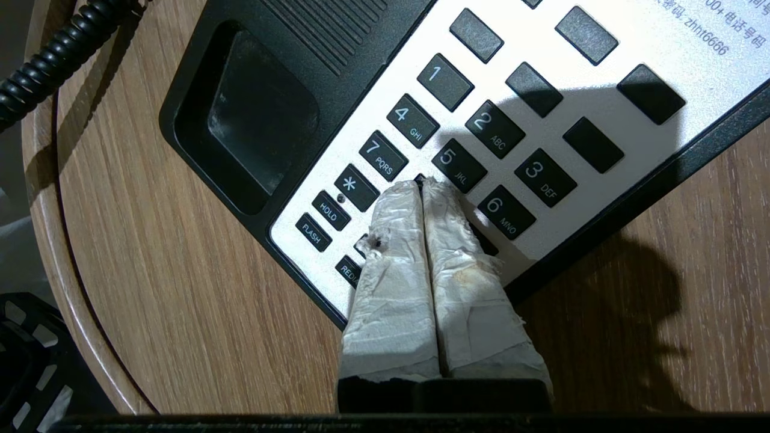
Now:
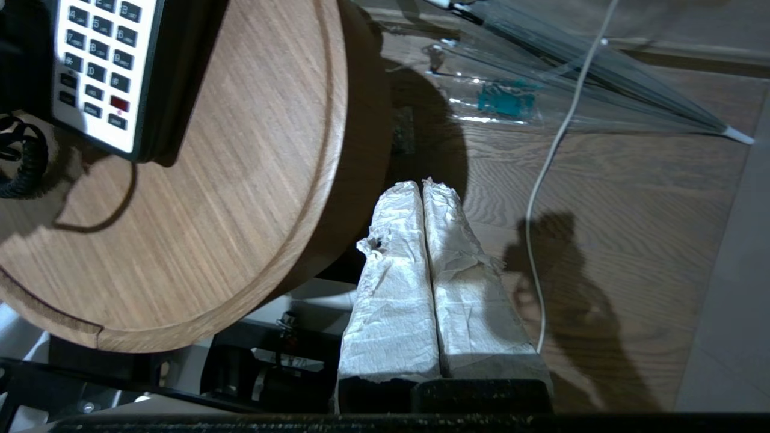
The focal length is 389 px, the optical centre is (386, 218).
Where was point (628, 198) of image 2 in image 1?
out of view
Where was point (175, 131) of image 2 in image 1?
hidden
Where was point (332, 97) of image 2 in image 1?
out of view
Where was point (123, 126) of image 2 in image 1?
hidden
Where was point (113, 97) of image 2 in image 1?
hidden
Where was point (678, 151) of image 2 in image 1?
out of view
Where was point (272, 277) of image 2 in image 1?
out of view
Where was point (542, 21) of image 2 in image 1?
out of view
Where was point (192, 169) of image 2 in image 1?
hidden
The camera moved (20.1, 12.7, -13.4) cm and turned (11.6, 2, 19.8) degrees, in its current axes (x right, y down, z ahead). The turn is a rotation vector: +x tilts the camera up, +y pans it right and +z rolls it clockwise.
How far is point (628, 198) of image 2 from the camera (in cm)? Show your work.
Match in image 1: out of view, so can't triangulate
Estimated depth ≈ 77.2 cm
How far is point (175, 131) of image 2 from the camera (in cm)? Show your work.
Match in image 1: hidden, so can't triangulate
Estimated depth ≈ 29.6 cm
